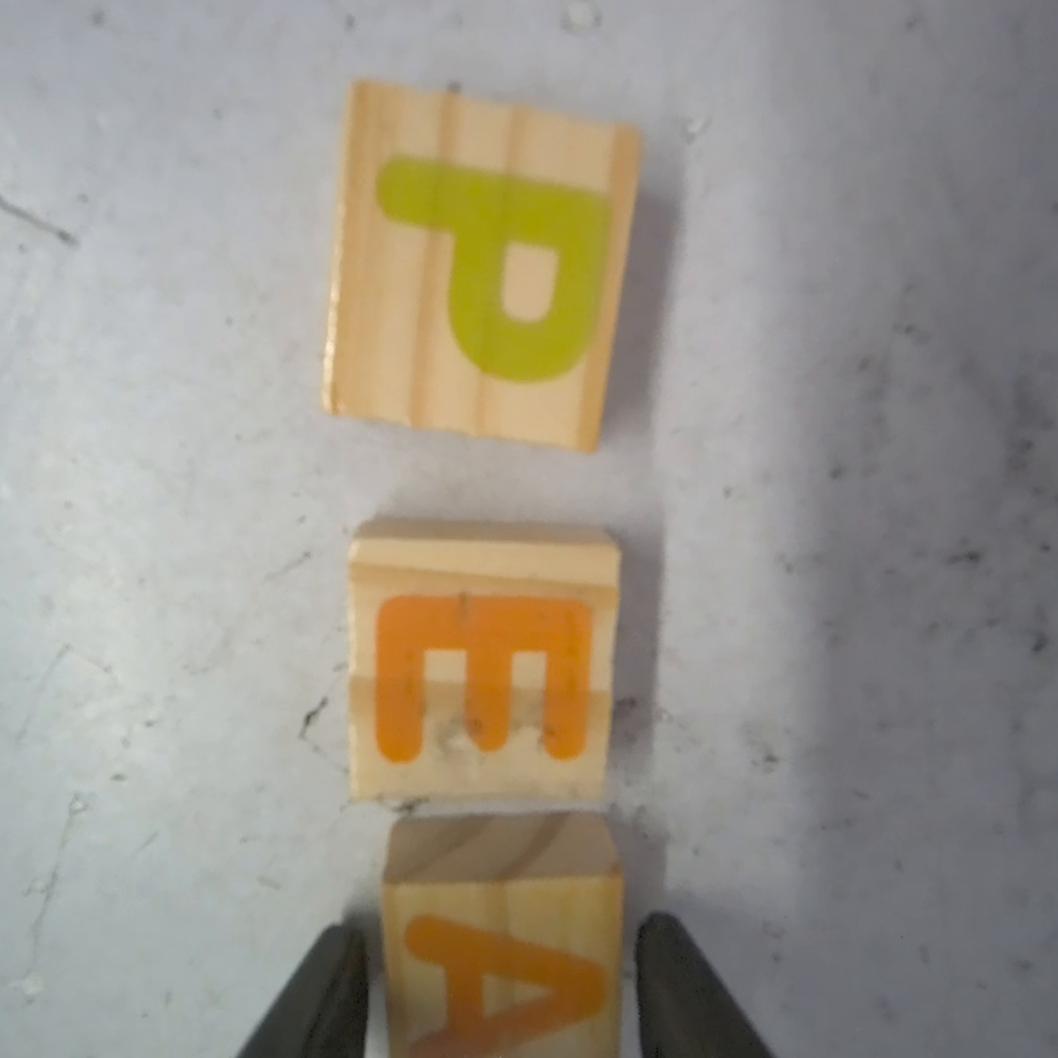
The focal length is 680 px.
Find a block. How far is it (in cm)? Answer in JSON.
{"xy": [488, 196], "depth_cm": 6.6}
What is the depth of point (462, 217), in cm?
6.7
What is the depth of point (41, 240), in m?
0.08
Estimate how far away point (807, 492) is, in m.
0.09
